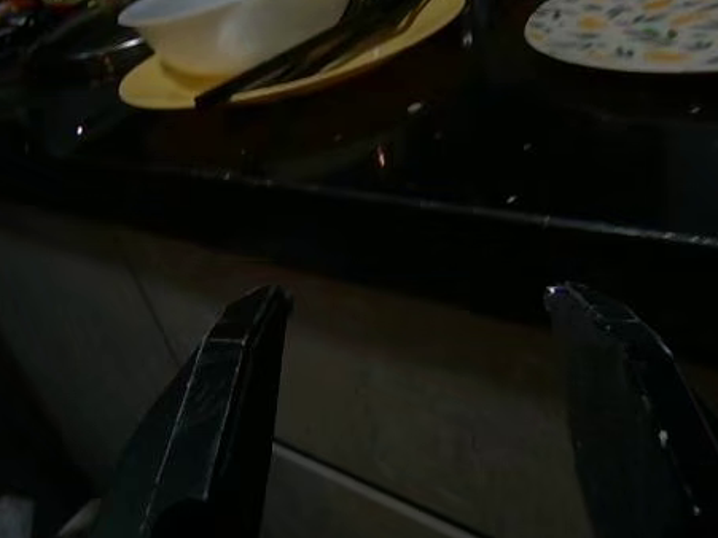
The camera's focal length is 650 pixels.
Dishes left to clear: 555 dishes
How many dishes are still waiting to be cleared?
There are 555 dishes left to clear.

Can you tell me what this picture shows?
A dark, glossy countertop holds a yellow plate with a white bowl and some dark utensils on it, plus a patterned item to the right, while two black gripper fingers reach up from below.

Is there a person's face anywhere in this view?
No, there isn't.

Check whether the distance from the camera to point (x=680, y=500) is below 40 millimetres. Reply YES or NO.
NO

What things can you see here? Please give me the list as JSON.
["white bowl", "yellow plate", "dark utensils", "white item with a colourful pattern", "glossy black countertop", "black gripper fingers"]

